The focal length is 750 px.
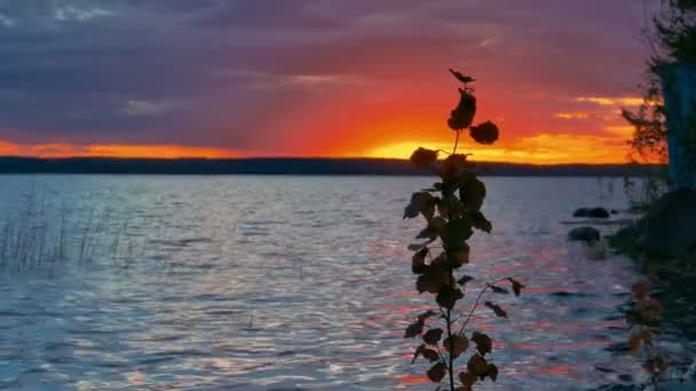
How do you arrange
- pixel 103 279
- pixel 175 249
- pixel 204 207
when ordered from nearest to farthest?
pixel 103 279
pixel 175 249
pixel 204 207

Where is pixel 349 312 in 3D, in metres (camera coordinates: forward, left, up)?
(14.71, -0.03, -2.31)

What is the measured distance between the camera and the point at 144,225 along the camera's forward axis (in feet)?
142

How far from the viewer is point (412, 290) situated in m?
17.8

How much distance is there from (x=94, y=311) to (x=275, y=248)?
48.7ft

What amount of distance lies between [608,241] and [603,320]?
15.6 m

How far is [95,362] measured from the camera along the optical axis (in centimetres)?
1050

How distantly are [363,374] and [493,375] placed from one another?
5.64 meters

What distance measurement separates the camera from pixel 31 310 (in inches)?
588

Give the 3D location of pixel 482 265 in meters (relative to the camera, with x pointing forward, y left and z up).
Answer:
(23.38, -4.20, -2.20)

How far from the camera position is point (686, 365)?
978 centimetres

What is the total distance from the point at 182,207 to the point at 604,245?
49874mm

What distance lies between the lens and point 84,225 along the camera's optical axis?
1639 inches

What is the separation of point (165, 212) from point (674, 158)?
4411 centimetres

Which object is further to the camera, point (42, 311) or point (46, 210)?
point (46, 210)

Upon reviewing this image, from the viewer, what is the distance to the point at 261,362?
34.6ft

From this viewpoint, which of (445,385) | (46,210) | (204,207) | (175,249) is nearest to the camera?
(445,385)

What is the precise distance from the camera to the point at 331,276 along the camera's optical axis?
2080cm

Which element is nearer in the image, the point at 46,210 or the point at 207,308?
the point at 207,308

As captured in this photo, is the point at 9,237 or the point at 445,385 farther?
the point at 9,237

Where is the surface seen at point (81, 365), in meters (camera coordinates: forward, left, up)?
(10.38, 3.69, -2.36)

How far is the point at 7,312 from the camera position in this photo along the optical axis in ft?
48.1

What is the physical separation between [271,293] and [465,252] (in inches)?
542
